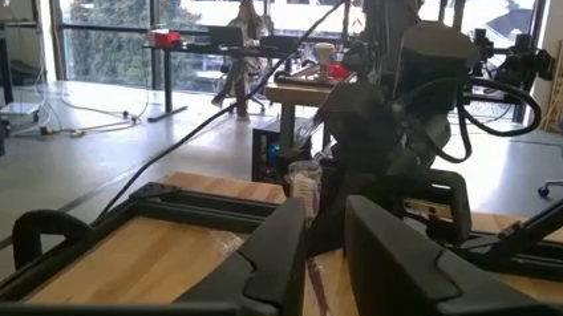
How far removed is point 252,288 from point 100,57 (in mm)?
5464

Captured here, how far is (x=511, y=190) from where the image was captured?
2878mm

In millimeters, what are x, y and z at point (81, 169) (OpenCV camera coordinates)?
(-1463, 79, 3174)

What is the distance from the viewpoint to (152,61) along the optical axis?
4746mm

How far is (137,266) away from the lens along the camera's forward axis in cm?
52.7

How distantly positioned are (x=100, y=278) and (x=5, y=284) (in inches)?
3.61

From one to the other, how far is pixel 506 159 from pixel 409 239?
3.867m

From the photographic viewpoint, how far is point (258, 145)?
2.518m

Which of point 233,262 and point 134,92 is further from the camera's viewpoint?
point 134,92

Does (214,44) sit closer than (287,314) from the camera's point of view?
No

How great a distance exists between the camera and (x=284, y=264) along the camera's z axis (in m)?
0.070

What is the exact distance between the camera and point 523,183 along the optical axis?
2.989 metres

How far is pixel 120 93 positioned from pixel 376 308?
17.083 feet

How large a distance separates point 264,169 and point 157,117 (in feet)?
7.551

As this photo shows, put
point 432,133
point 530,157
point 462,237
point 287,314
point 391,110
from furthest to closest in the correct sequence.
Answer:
point 530,157 > point 432,133 > point 391,110 > point 462,237 > point 287,314

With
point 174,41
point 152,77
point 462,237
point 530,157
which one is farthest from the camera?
point 152,77

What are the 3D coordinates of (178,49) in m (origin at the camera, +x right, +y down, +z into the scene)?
(-0.961, -1.014, 3.982)

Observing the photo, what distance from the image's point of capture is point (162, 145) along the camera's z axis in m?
3.741

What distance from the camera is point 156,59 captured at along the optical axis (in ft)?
15.523

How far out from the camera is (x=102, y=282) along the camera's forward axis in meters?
0.493

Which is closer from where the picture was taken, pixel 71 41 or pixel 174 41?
pixel 174 41

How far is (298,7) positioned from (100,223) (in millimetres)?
3883

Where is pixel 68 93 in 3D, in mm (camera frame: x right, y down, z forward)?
(-2386, -725, 4804)
